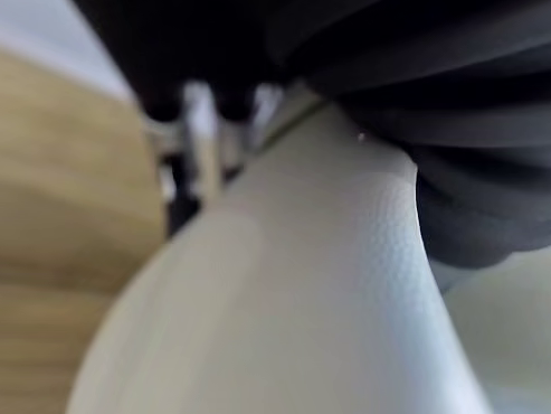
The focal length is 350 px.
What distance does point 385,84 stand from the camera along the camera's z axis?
7.2 centimetres

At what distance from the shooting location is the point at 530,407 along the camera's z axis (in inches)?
4.63

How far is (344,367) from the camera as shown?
2.02 inches

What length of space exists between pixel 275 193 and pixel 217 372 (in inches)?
1.55

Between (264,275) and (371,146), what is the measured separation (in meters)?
0.042

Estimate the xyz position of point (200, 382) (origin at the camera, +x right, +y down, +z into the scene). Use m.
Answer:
(-0.013, 0.031, 0.060)

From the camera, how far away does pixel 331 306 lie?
5.8 cm

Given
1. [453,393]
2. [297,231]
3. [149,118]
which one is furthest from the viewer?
[149,118]

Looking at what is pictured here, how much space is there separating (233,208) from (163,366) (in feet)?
0.120

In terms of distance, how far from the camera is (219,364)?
0.061 meters

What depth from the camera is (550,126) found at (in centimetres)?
6.2

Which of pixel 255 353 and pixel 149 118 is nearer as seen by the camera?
pixel 255 353

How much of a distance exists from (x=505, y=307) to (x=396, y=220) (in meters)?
0.097

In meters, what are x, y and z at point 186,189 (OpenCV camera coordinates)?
(-0.032, -0.006, 0.130)

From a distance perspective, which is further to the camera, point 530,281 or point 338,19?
point 530,281

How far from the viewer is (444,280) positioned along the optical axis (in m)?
0.118

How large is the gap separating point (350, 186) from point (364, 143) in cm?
1.5

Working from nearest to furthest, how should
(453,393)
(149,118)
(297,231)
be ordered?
(453,393), (297,231), (149,118)

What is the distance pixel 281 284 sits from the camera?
64 millimetres

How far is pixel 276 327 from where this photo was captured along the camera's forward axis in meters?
0.060

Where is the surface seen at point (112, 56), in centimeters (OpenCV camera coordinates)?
(-4.0, -3.7, 9.4)

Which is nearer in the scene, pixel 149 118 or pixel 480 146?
pixel 480 146

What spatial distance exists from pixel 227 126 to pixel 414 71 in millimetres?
58
